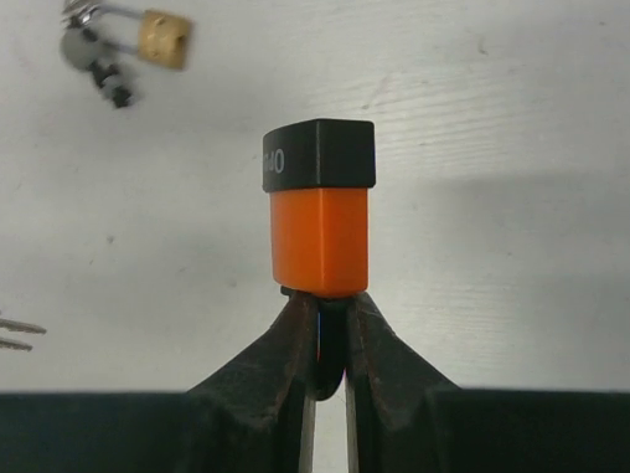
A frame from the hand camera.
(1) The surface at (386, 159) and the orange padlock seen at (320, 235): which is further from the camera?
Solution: The surface at (386, 159).
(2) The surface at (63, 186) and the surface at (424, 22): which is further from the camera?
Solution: The surface at (63, 186).
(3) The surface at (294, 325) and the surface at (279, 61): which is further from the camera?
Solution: The surface at (279, 61).
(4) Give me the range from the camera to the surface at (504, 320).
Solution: 269mm.
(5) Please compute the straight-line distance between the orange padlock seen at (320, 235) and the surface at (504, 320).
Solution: 176mm.
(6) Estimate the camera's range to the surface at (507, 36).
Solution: 251mm.
